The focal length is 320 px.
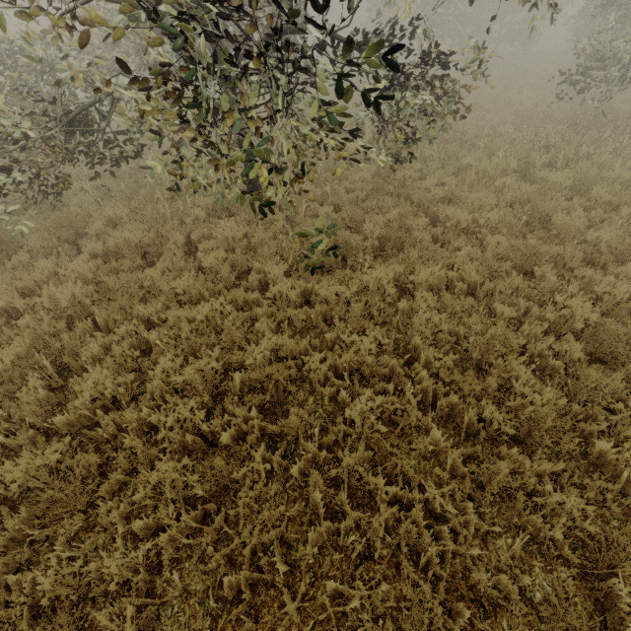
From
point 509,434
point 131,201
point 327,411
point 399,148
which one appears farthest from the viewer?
point 131,201

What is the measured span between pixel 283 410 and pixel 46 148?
5334 mm

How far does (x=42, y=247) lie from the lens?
722 centimetres

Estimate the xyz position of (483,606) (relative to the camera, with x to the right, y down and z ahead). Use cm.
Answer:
(144, 249, 270)

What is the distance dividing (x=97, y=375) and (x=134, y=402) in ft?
2.03

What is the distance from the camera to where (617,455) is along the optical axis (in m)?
3.27

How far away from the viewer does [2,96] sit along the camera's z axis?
638 centimetres

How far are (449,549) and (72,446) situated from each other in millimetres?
4416

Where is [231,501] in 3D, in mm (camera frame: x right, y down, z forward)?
(-908, 2002, 3398)

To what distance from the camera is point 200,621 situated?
271cm

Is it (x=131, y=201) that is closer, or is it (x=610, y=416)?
(x=610, y=416)

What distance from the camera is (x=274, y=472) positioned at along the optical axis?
3596 millimetres

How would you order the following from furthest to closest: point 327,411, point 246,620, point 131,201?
point 131,201 → point 327,411 → point 246,620

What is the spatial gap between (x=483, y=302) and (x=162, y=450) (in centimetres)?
534

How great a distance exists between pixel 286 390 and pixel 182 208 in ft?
19.1

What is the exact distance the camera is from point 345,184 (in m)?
9.12

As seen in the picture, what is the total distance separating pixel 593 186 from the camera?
7.62m

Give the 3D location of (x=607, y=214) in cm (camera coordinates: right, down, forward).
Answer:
(679, -235, 733)

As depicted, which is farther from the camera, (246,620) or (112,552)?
(112,552)

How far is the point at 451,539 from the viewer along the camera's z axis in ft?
9.11

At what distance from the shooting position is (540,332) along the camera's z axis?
492cm

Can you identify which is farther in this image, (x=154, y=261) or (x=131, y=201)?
(x=131, y=201)
